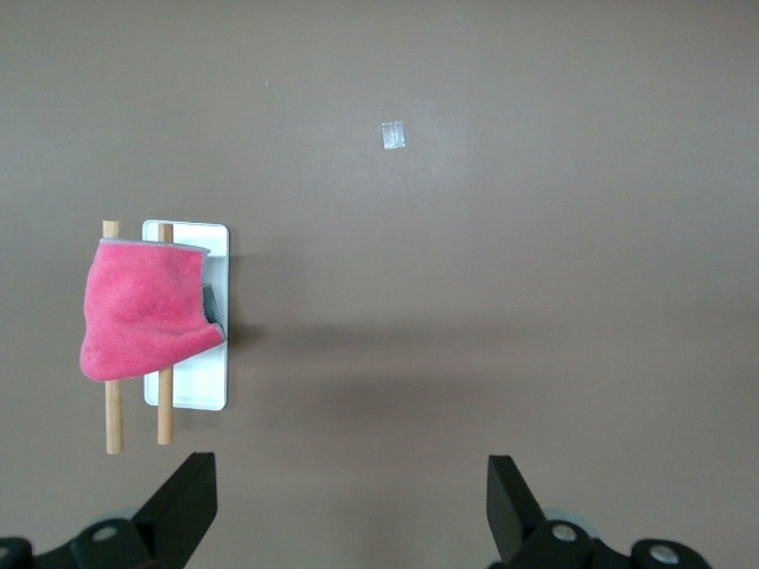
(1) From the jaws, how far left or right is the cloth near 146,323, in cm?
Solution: It comes to 22.5 centimeters left.
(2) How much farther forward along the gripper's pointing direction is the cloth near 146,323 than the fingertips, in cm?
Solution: Approx. 29.1 centimeters.
